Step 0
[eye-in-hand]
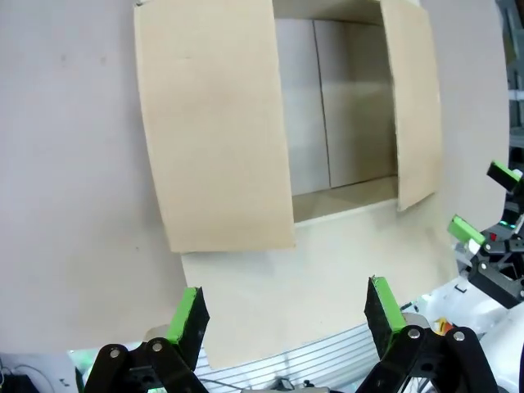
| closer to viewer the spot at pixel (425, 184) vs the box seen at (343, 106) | The spot at pixel (425, 184). |
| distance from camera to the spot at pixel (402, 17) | 25.7 centimeters. |
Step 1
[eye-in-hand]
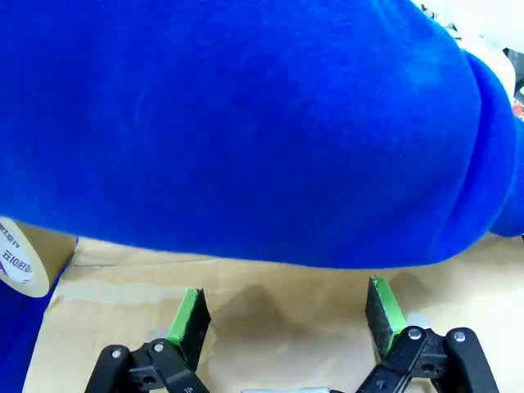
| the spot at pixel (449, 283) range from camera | 13.5 centimeters. |
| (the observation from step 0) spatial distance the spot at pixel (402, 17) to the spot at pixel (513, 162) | 192.8 centimeters. |
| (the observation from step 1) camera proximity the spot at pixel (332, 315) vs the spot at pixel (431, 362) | The spot at pixel (431, 362). |
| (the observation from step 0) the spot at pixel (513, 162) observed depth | 144.9 centimeters. |
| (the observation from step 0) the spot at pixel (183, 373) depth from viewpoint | 8.1 centimeters. |
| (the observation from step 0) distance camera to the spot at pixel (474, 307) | 52.2 centimeters. |
